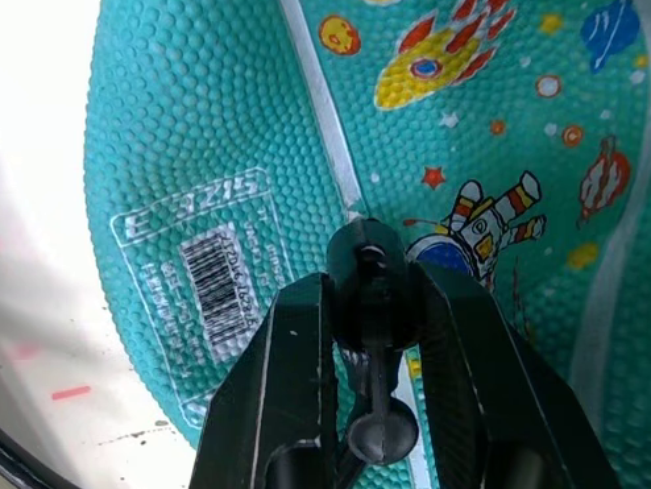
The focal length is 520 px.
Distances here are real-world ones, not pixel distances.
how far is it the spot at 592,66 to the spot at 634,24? Estimated: 11 millimetres.
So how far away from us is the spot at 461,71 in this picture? Somewhere near 108 millimetres.
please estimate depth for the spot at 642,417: Depth: 78 millimetres.
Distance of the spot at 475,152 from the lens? It's roughly 112 millimetres from the lens.
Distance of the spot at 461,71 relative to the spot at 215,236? Around 62 millimetres, point to point.
